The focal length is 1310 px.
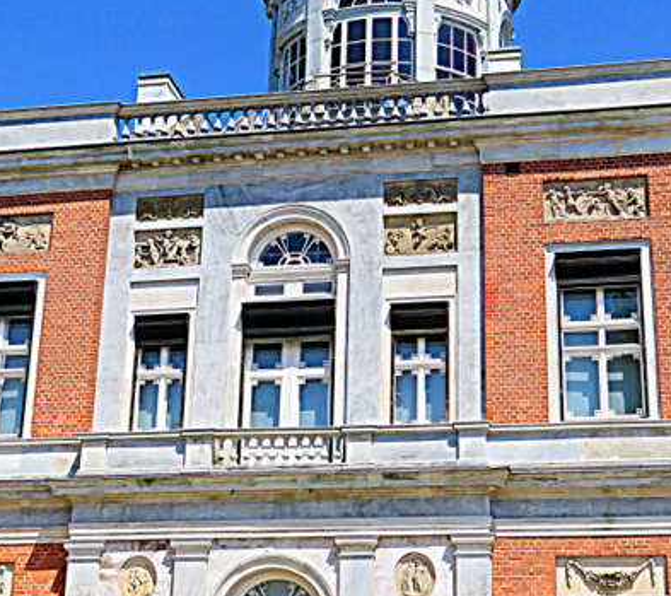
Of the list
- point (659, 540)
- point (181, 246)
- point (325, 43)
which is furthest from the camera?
point (325, 43)

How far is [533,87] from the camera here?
20.4m

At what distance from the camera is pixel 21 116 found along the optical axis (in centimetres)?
2195

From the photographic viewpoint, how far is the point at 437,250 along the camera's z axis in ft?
65.4

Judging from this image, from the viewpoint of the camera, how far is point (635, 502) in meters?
17.8

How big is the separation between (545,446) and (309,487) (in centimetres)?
338

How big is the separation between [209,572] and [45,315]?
5.04 meters

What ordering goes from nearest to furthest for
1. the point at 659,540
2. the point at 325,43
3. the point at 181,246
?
the point at 659,540
the point at 181,246
the point at 325,43

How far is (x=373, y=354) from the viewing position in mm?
19400

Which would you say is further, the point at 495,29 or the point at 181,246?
the point at 495,29

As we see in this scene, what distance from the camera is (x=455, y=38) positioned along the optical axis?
28.1m

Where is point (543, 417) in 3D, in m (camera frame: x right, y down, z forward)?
(2.97, 1.70, 18.53)

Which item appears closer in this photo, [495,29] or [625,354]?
[625,354]

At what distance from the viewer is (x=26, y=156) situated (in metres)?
21.4

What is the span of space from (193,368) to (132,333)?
124 cm

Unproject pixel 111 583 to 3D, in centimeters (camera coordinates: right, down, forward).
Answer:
(-325, 414, 1882)

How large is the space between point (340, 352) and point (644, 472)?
15.7ft

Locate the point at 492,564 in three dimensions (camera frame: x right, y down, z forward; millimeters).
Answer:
(2174, 3682, 17876)

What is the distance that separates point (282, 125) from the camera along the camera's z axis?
20979 millimetres

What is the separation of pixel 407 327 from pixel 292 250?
2.28 meters

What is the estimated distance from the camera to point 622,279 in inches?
755

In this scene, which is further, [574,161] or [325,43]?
[325,43]

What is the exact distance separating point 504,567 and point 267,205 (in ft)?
22.3
